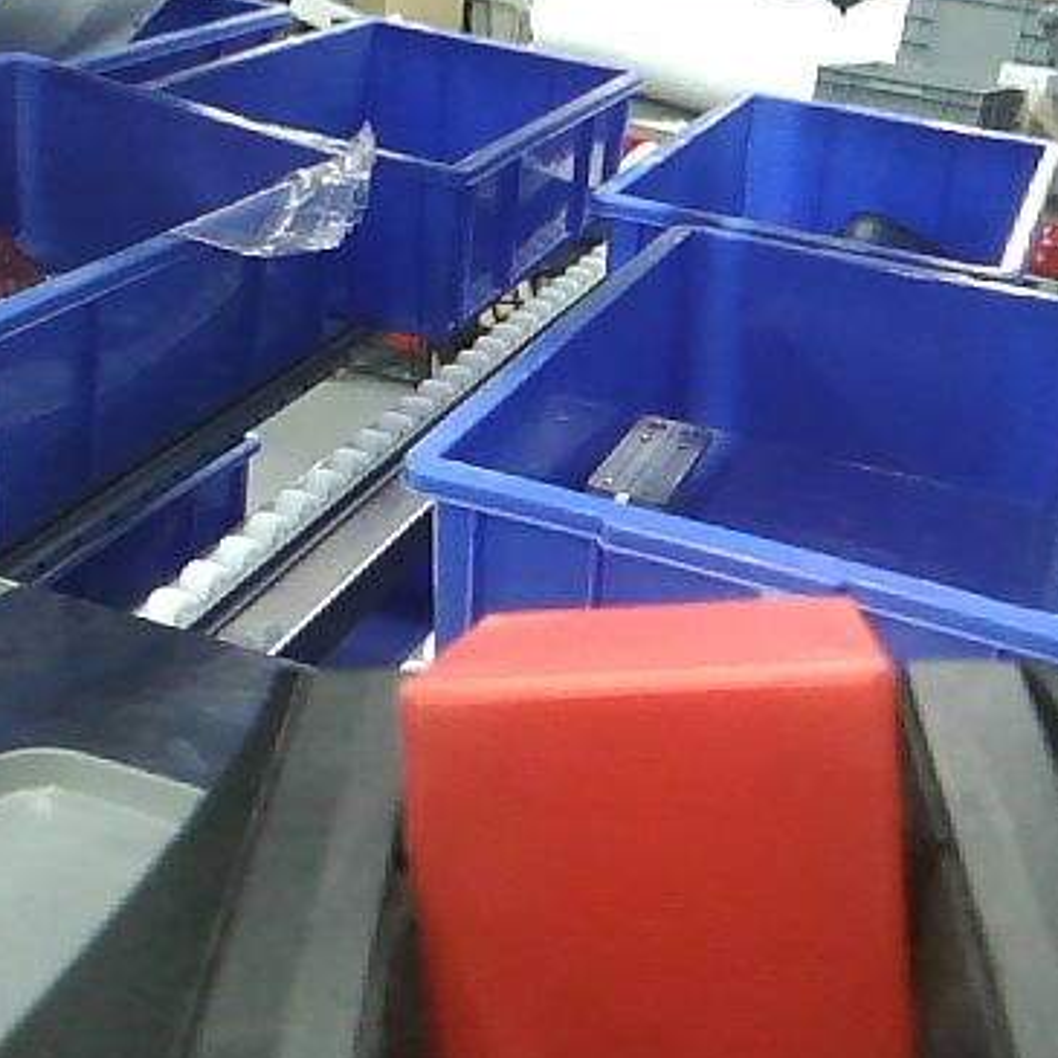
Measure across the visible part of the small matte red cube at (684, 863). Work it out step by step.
True span ≈ 3.0 cm
Opposite edges: (411, 872), (909, 857)
Span in the image = sqrt((909 - 411)^2 + (872 - 857)^2) = 498 px
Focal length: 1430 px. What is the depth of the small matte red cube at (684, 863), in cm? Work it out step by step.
Depth = focal length * true span / span in the image = 1430 * 3.0 / 498 = 8.6 cm
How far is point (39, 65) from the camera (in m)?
1.25
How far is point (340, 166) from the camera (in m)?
1.09
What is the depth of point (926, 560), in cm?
102.4
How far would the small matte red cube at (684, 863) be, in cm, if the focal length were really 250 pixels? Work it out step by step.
Depth = focal length * true span / span in the image = 250 * 3.0 / 498 = 1.5 cm
